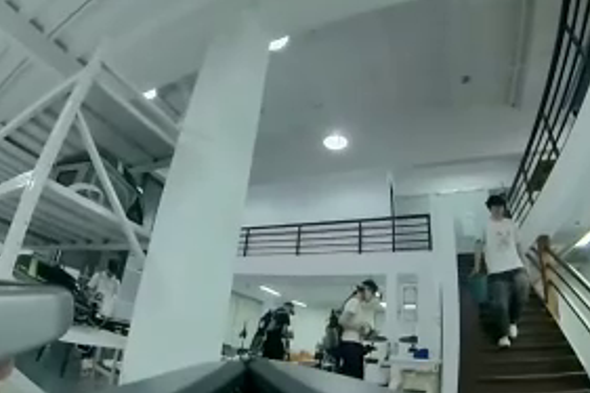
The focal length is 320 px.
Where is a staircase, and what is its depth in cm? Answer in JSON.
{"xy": [534, 362], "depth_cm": 210.1}
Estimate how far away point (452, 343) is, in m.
2.068
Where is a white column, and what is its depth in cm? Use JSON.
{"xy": [202, 217], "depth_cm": 108.5}
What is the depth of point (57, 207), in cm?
103.4
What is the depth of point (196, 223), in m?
1.057
